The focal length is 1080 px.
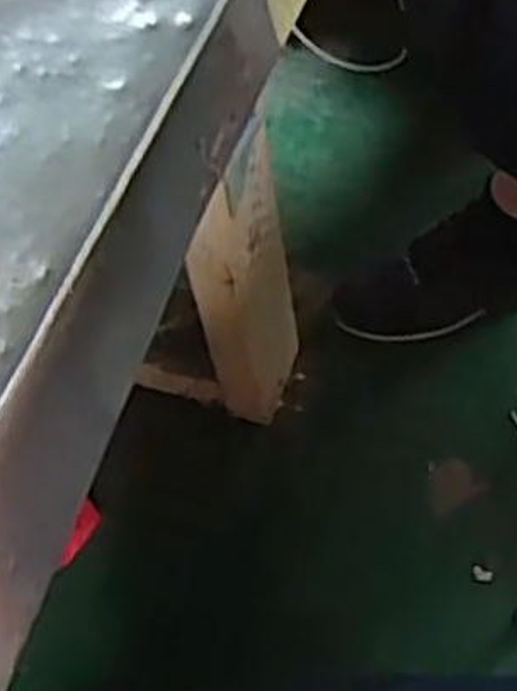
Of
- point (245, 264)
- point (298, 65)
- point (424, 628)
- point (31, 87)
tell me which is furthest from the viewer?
point (298, 65)

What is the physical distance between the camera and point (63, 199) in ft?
1.197

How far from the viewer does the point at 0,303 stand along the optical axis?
34.6 centimetres

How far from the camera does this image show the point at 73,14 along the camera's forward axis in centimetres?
41.3

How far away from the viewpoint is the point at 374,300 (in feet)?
3.717

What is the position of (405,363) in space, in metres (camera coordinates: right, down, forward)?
(0.154, 0.019, 1.126)

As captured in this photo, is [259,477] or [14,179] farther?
[259,477]

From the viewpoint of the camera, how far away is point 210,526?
1.039 meters

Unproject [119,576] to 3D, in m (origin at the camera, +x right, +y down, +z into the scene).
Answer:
(-0.130, 0.217, 1.021)

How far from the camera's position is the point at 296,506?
3.420 feet

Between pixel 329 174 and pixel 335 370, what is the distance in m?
0.283

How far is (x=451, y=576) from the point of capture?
99.5 centimetres

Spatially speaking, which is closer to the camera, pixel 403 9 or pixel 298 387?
pixel 403 9

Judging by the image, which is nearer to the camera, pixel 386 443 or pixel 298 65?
pixel 386 443

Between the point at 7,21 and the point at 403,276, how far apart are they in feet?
2.474

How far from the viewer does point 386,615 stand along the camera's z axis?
3.253ft

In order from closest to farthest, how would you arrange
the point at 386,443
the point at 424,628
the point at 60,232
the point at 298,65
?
the point at 60,232, the point at 424,628, the point at 386,443, the point at 298,65

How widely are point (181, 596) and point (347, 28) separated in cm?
56.1

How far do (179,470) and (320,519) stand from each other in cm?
14.6

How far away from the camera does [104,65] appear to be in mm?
398

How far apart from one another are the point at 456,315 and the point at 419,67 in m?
0.256

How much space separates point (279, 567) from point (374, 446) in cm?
15.8

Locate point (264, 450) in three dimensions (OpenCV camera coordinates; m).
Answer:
(0.006, 0.105, 1.077)
